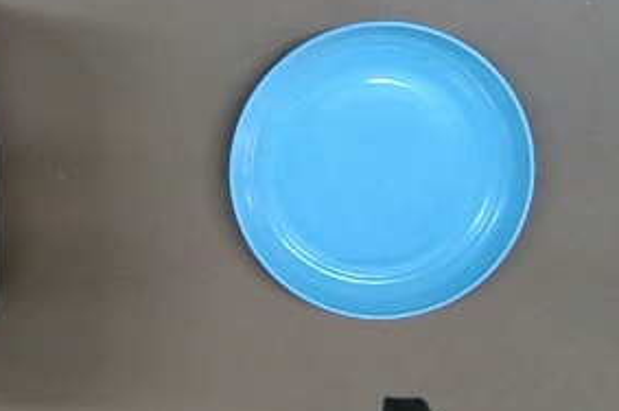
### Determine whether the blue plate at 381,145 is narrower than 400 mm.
Yes

